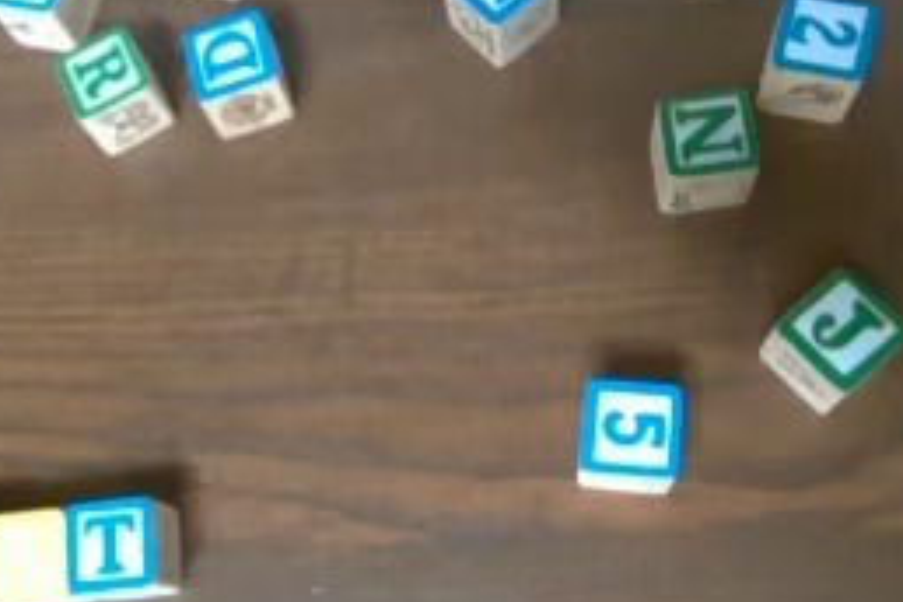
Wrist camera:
**Question:** What is the distance between the camera and the green-lettered cube located at <838, 337>? No need to be exact. Say it as you would aloud.
**Answer:** Fourteen inches.

**Question:** Is the breadth of the green-lettered cube located at <838, 337> smaller than 0.7 inches? (yes/no)
**Answer:** No.

